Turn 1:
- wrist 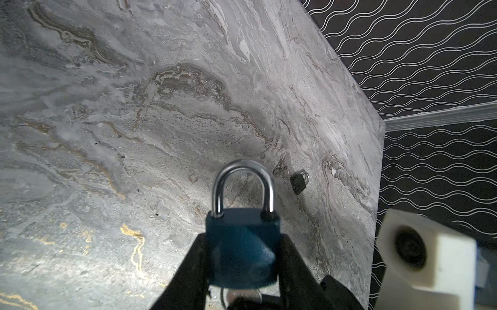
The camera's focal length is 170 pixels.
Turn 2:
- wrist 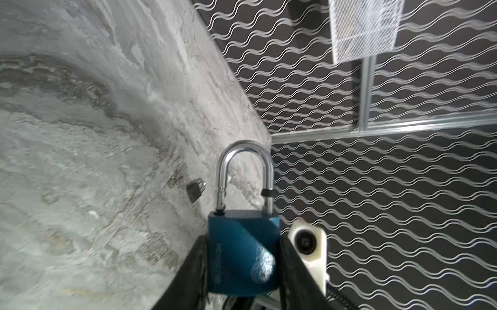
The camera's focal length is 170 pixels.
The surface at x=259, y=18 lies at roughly 477 mm from the camera.
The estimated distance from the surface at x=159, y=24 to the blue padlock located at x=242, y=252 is 415 mm.
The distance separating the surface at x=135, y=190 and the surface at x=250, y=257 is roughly 274 mm.
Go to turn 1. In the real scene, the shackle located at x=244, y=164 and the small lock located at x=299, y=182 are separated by 306 mm, point to point.
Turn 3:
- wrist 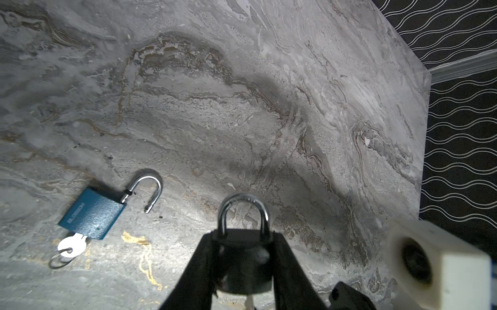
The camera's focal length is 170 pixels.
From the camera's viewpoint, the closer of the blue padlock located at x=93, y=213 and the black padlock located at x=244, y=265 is the black padlock.
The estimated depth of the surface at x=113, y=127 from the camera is 179 mm.
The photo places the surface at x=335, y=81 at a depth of 341 mm.
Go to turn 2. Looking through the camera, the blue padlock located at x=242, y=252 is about 83 mm away.
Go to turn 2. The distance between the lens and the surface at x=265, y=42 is 525 mm.
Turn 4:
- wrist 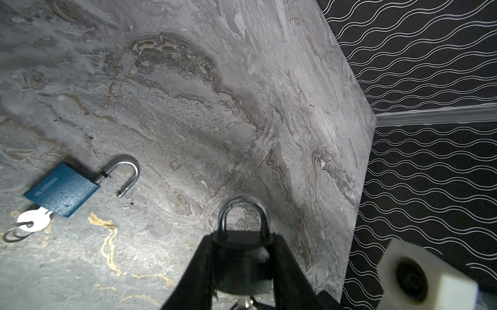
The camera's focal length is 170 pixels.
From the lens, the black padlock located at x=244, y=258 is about 78 mm away.
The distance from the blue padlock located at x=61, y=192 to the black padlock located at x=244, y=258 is 184 mm.
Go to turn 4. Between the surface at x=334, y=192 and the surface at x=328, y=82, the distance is 286 mm.
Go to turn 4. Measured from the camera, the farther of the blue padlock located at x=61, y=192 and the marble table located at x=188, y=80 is the marble table.
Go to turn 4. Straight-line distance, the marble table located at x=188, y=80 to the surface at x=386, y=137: 790 mm.
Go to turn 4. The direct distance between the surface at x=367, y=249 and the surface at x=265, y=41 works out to 671 mm.
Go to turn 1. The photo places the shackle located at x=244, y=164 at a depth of 88 mm.
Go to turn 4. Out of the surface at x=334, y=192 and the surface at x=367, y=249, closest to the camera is the surface at x=334, y=192.
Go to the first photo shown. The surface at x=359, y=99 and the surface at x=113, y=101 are 653 mm apart.
